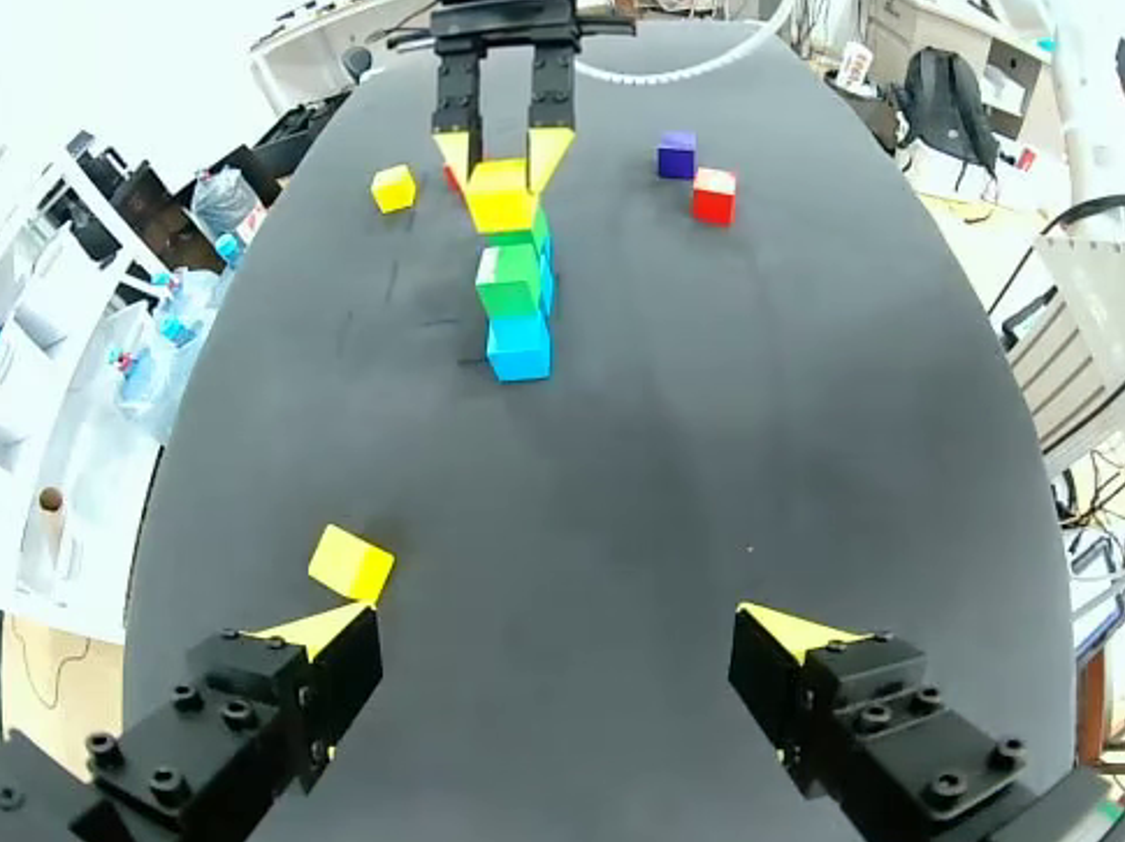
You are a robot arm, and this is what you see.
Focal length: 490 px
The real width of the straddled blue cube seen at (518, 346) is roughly 3.5 cm.
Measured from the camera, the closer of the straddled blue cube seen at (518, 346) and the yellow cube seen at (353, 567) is the yellow cube.
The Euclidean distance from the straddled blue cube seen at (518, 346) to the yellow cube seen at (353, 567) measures 14.7 cm.
